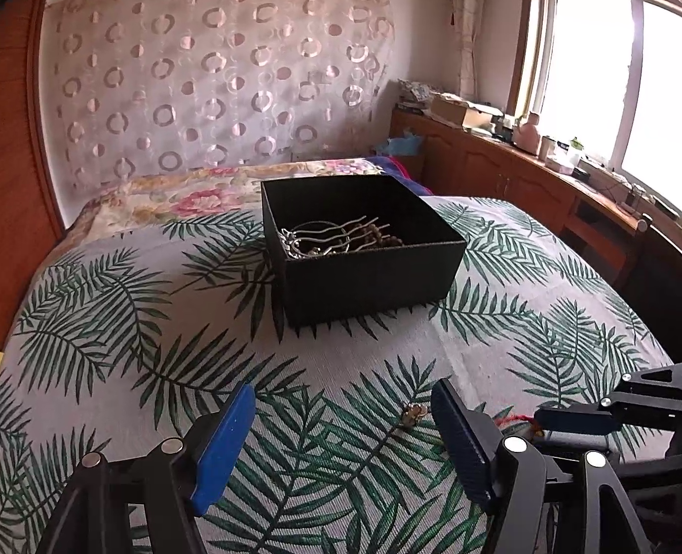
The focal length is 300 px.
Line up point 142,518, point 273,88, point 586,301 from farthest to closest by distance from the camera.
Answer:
1. point 273,88
2. point 586,301
3. point 142,518

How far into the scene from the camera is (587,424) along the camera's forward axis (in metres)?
0.117

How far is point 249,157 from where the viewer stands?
75.02 inches

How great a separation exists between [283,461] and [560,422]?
16.1 cm

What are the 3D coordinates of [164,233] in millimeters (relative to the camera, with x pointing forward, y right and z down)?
(286, -189, -51)

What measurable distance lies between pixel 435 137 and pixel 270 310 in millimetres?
1881

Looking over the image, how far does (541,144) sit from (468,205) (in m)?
1.396

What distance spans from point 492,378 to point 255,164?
2.083m

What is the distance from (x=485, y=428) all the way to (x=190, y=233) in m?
0.307

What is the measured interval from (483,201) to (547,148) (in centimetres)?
130.8

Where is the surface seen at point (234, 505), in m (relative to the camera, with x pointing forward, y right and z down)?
(0.106, -0.051, 0.106)

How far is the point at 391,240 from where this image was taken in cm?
25.6

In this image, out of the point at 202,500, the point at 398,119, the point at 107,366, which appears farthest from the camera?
the point at 398,119

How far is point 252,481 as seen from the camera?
118mm

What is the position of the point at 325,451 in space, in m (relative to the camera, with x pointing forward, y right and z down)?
(0.135, -0.008, 0.088)

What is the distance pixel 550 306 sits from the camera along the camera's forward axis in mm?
245

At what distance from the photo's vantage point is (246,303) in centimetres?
21.4

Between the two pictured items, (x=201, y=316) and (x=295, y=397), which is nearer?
(x=295, y=397)

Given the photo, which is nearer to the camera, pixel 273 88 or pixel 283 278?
pixel 283 278

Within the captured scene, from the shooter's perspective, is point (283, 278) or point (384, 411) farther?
point (283, 278)

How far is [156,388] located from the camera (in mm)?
150

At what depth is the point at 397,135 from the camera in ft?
6.784

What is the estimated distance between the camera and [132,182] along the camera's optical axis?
105.9 centimetres
